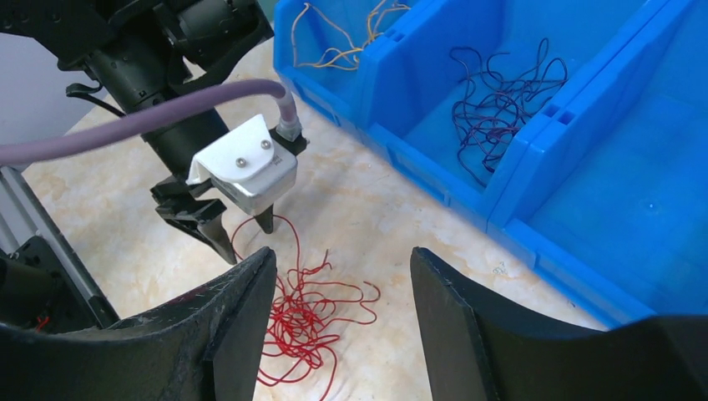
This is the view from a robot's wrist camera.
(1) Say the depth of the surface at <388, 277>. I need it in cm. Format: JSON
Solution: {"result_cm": 32.9}
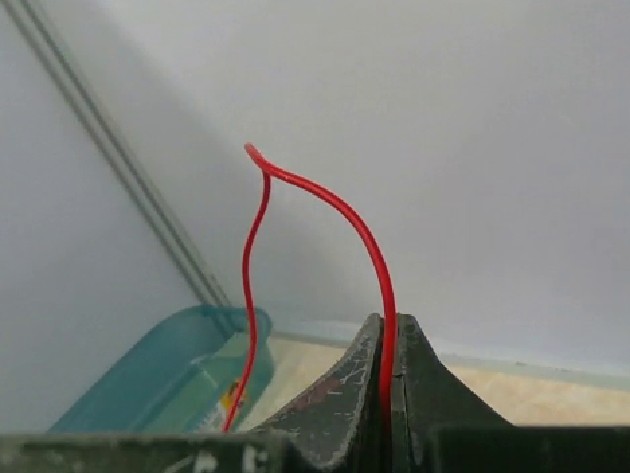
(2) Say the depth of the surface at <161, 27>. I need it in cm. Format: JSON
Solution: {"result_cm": 72.8}
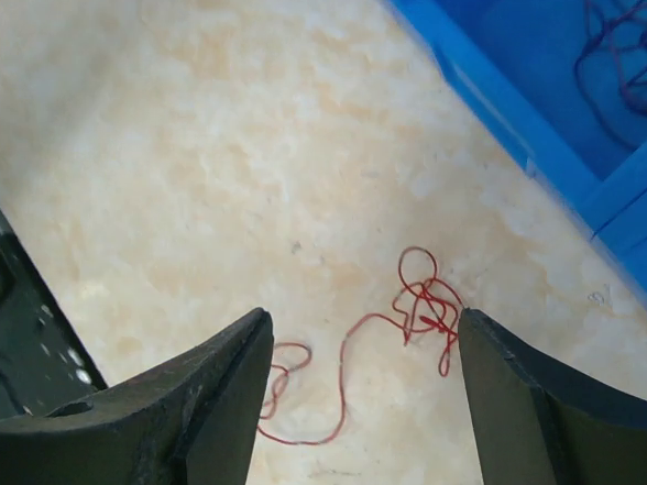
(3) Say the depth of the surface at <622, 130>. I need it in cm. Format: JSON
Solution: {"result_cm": 22.1}
